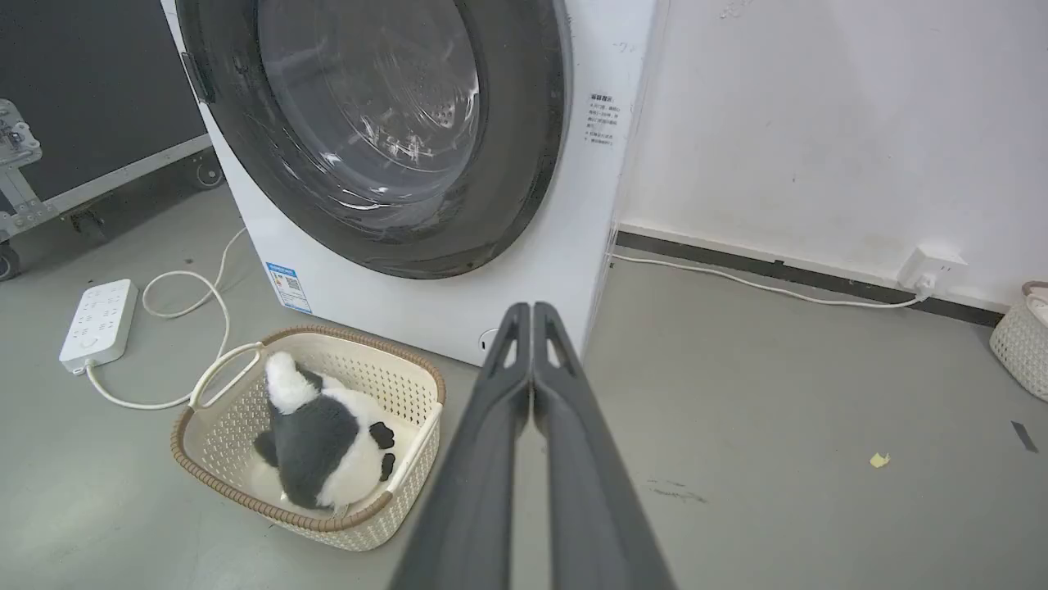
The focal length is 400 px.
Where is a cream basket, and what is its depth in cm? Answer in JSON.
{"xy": [377, 367], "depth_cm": 60.8}
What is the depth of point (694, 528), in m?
0.553
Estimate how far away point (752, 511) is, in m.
0.570
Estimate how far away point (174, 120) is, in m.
1.080
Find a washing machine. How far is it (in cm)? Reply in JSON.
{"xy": [420, 120], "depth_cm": 51.6}
